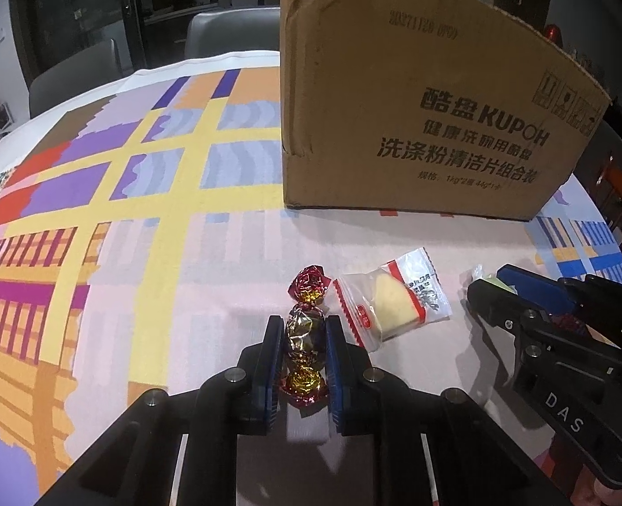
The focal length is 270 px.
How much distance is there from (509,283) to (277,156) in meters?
0.197

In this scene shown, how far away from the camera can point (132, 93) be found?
33.0 cm

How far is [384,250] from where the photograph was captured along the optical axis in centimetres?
16.6

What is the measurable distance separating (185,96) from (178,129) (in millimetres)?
104

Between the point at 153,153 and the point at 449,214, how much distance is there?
26.7cm

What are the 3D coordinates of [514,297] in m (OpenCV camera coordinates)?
(0.103, 0.022, 0.107)

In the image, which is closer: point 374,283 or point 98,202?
point 374,283

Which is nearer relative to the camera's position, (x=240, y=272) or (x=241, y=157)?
(x=240, y=272)

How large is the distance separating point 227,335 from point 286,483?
0.081 metres

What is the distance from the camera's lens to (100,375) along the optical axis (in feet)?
0.348

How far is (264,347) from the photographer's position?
0.308ft

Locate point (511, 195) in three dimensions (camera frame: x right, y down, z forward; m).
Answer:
(0.157, -0.045, 0.166)

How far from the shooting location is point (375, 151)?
139 millimetres

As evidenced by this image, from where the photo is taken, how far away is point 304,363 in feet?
0.344

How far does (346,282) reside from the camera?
148mm

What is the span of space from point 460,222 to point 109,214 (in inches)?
10.89

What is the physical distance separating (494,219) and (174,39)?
3461 millimetres

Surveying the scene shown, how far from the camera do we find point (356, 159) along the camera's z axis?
14.4 centimetres

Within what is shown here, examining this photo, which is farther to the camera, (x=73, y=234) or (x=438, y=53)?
(x=73, y=234)

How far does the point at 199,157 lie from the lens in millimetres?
211

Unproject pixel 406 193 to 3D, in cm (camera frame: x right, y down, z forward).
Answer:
(6.3, -3.9, 16.8)

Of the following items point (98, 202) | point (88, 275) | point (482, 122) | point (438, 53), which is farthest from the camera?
point (98, 202)

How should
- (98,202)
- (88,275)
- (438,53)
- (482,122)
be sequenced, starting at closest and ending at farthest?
(438,53), (482,122), (88,275), (98,202)
